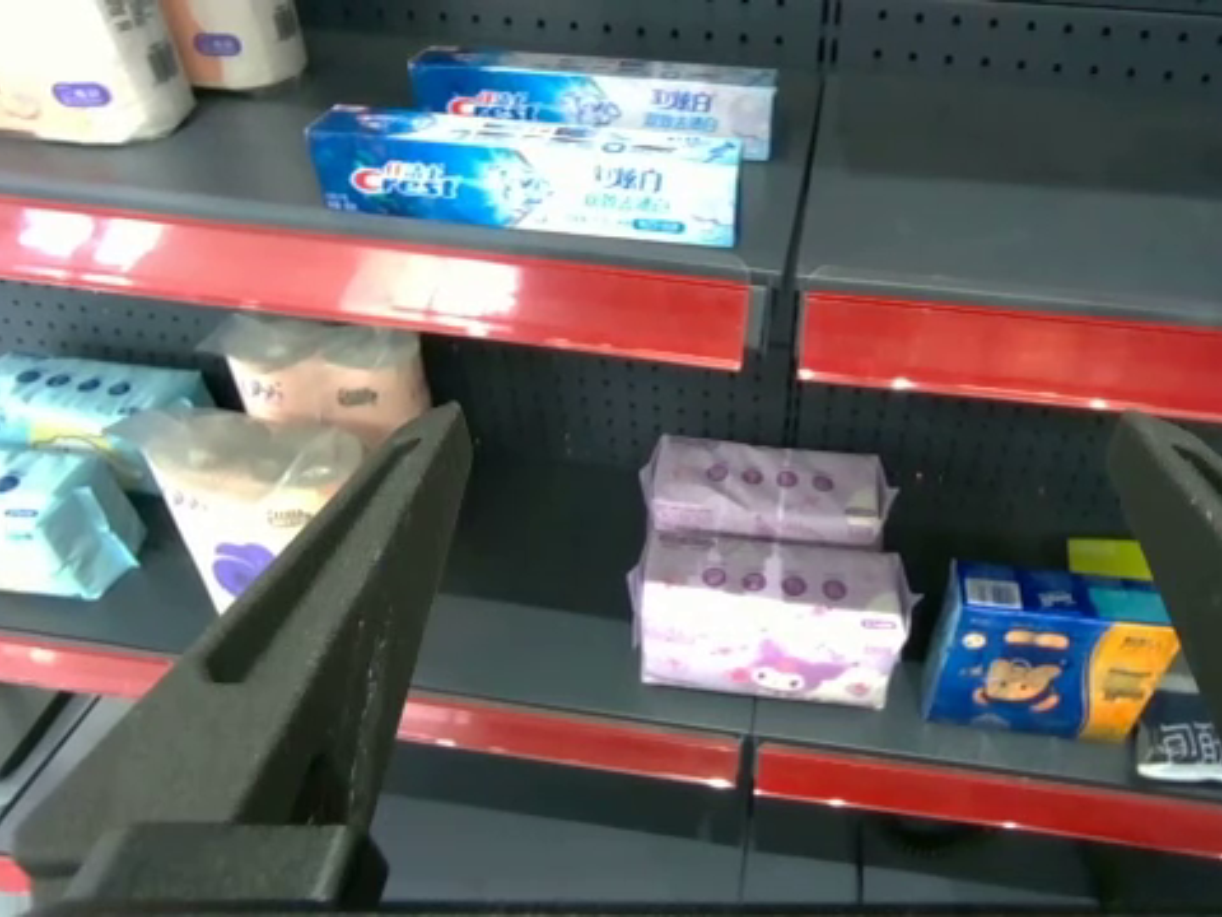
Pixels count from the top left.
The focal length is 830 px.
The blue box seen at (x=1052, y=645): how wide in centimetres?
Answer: Approximately 16.5 cm
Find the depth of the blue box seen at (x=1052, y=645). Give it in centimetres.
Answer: Approximately 58.7 cm
